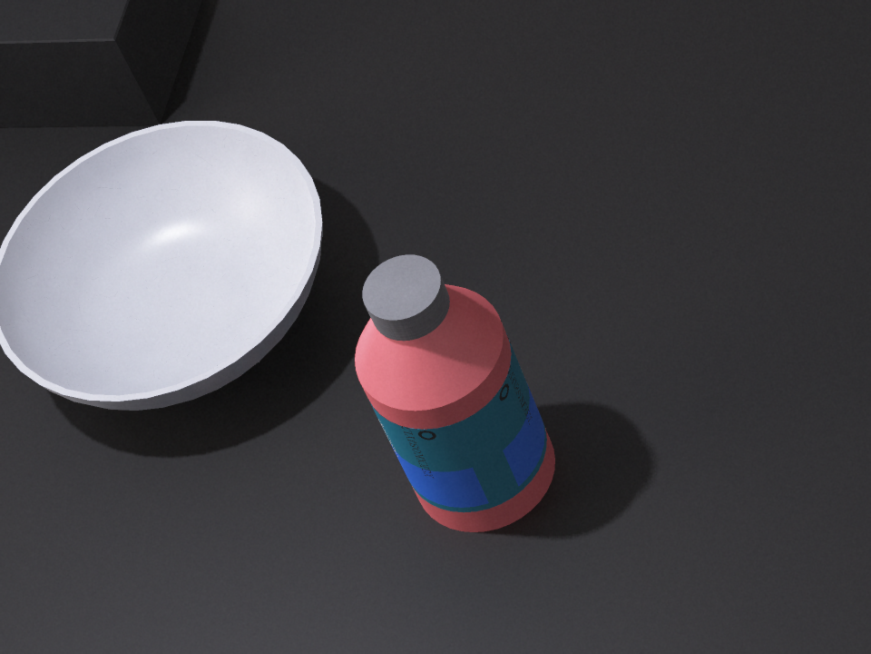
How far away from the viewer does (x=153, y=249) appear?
3.874ft

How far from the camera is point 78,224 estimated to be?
1.176 m

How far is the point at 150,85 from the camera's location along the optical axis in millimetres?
1222

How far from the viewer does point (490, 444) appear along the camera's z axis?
1008 millimetres

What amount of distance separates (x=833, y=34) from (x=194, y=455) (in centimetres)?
33.3

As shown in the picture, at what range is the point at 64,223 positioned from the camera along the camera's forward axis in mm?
1173

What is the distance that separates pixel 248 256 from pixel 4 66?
0.515ft

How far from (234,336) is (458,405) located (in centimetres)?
18.3

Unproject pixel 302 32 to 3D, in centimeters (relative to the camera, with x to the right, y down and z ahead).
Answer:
(-6.3, -13.9, 124.5)

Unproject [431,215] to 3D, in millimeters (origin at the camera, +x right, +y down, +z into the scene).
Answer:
(-2, -49, 1155)

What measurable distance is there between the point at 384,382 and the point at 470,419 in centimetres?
3.6

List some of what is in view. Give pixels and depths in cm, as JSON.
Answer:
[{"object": "bowl", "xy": [160, 265], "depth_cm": 117.5}]

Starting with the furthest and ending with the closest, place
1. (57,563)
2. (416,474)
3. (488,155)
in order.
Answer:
(488,155), (57,563), (416,474)

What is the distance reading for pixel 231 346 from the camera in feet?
3.725

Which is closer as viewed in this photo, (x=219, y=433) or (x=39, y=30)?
(x=219, y=433)

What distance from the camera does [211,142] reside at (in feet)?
3.832

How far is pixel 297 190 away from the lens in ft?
3.746

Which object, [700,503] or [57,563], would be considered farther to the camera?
[57,563]
